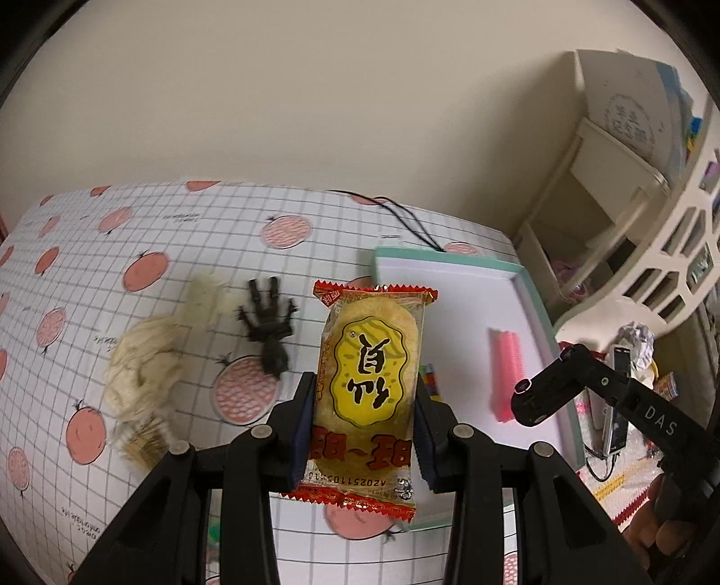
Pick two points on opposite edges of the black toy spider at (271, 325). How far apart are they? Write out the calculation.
Real size ≈ 4.5 cm
Endpoints: (248, 337), (291, 316)
Apparent size = √((291 - 248)² + (337 - 316)²) = 48 px
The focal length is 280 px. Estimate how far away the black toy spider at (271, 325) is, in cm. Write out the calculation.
Depth = focal length × real size / apparent size = 280 × 4.5 / 48 = 26.2 cm
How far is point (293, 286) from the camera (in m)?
0.302
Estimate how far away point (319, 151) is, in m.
0.428
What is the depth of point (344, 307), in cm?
11.3
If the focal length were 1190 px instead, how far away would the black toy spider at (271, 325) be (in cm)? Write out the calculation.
Depth = focal length × real size / apparent size = 1190 × 4.5 / 48 = 111.6 cm
